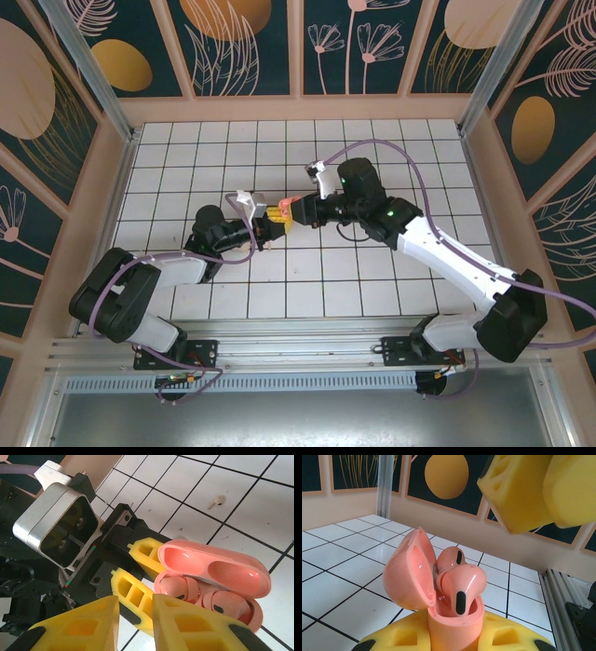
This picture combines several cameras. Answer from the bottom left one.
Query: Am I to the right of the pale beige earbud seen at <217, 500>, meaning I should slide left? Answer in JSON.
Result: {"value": false}
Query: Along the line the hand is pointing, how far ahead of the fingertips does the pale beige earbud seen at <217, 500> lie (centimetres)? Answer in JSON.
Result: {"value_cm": 28.5}
